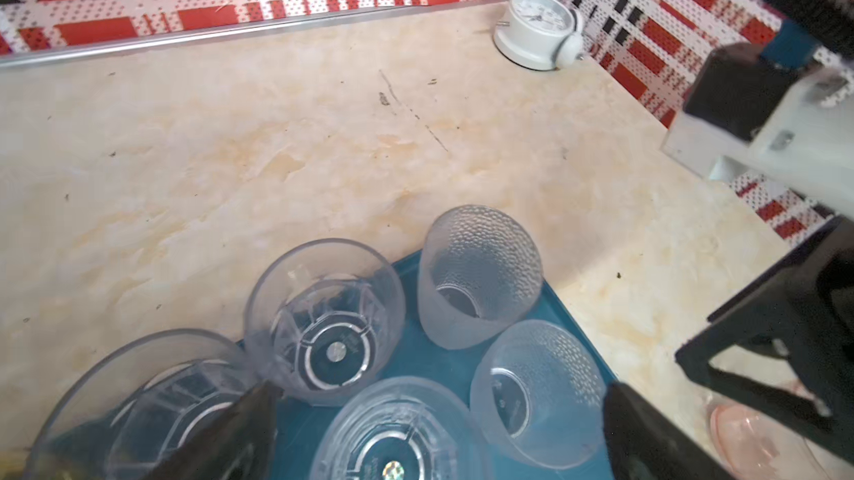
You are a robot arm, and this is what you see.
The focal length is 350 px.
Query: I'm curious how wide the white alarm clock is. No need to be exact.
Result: About 120 millimetres
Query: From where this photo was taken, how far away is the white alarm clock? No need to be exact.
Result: About 488 millimetres
